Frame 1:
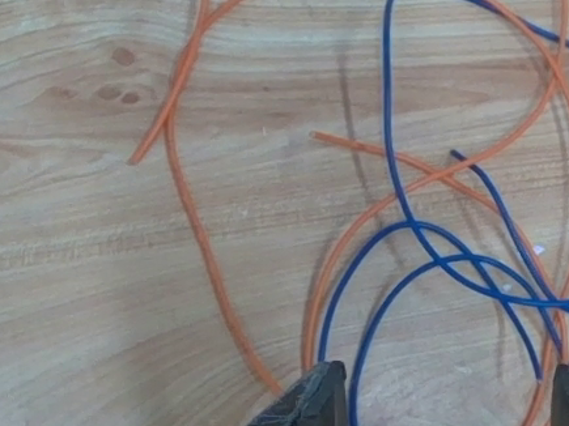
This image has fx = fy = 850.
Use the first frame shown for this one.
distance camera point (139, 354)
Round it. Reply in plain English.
Point (139, 354) sits about 22 cm away.
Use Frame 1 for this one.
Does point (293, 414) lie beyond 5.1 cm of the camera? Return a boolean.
True
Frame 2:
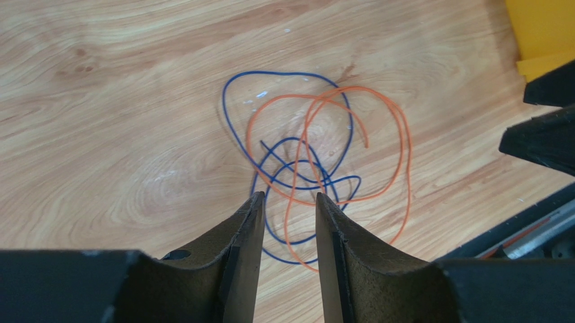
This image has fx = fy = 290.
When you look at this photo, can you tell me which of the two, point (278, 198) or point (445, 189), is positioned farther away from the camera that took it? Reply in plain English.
Point (445, 189) is the farther one.
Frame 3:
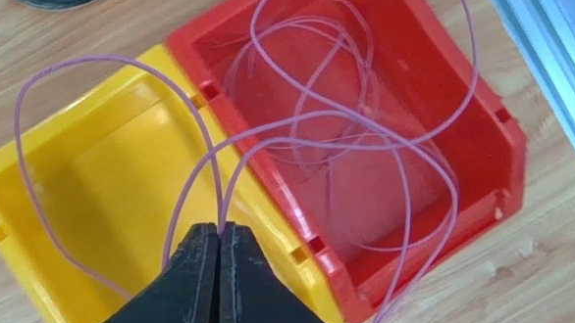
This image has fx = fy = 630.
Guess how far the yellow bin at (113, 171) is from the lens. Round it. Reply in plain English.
Somewhere near 37 cm.
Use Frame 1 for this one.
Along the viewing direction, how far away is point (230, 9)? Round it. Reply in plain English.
Depth: 25 cm.
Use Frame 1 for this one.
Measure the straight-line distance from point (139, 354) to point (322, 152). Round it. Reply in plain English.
Just about 7 cm.
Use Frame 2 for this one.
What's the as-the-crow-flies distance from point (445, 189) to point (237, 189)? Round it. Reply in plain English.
My estimate is 20 cm.
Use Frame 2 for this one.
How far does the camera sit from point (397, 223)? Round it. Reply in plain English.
The depth is 28 cm.
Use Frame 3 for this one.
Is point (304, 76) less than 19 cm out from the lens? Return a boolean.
False
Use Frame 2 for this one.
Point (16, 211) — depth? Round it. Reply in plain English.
That's 20 cm.
